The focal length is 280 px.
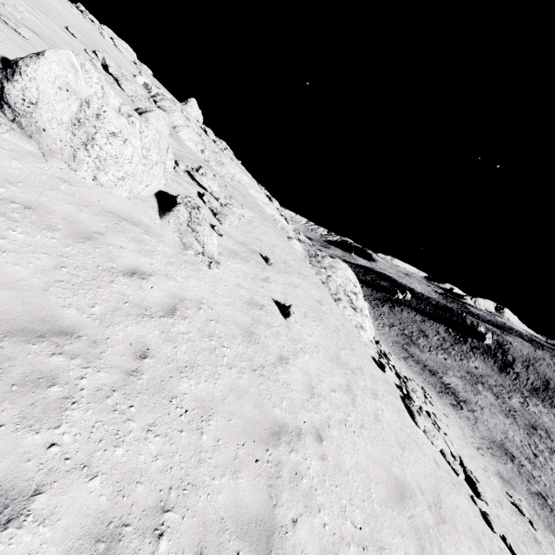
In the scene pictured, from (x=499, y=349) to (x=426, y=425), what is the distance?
7192 centimetres

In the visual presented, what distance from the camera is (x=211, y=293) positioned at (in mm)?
7508

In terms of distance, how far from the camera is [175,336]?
17.7 feet

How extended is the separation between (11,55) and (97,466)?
12.3 m

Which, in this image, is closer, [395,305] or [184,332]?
[184,332]

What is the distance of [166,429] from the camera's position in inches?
156

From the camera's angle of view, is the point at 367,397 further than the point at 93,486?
Yes

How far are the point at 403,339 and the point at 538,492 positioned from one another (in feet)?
106

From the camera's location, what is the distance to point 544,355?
6875 cm

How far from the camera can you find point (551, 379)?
60594 millimetres

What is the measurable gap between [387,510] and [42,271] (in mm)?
8131

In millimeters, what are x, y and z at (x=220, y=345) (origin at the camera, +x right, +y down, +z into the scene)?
(-1259, 1508, 6148)

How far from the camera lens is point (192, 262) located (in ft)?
26.1

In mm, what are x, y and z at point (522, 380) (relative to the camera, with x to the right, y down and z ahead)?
(52086, 21848, 59000)

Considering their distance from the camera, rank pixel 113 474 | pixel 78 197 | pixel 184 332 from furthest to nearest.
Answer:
pixel 78 197
pixel 184 332
pixel 113 474

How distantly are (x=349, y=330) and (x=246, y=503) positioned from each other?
12068 millimetres

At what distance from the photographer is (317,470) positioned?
17.7 feet

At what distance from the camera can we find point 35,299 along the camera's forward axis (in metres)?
4.05

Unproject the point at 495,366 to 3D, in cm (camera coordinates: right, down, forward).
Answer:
(4802, 1957, 6109)

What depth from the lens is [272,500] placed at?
13.9 ft

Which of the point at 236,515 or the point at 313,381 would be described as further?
the point at 313,381

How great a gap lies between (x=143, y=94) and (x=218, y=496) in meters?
23.1

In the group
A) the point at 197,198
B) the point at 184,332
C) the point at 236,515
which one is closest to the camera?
the point at 236,515
